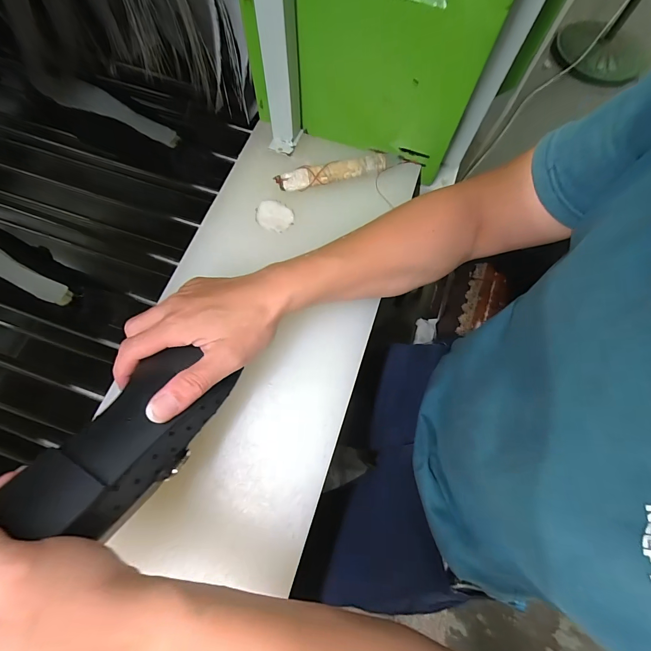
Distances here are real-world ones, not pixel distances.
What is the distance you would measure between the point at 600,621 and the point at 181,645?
0.827 feet

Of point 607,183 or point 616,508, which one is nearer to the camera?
point 616,508

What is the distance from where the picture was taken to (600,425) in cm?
22.3

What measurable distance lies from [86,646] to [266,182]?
440mm

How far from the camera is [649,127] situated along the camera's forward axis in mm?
215

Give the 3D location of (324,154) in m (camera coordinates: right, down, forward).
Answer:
(-0.002, -0.237, 0.464)

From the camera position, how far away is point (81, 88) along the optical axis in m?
0.465

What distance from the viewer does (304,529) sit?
30.8 centimetres

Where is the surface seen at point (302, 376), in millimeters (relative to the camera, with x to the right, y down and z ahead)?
(-25, 55, 358)

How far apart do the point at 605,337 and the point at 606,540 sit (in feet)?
0.408

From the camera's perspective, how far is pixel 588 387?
0.235 metres

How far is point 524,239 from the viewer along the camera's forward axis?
0.333 metres

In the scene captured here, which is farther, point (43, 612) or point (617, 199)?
point (617, 199)

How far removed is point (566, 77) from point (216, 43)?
5.752ft

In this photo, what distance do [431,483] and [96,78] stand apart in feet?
2.326

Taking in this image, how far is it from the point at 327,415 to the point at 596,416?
22.0cm

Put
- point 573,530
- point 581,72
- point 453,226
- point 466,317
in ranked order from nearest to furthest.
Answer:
point 573,530
point 453,226
point 466,317
point 581,72

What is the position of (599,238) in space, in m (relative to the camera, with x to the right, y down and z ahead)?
(0.195, -0.062, 0.238)

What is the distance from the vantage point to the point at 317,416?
0.345 meters

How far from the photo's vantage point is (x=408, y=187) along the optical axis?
1.441 feet

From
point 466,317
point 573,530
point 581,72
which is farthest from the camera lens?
point 581,72

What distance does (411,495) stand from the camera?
46.7 centimetres

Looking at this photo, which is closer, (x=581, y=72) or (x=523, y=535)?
(x=523, y=535)
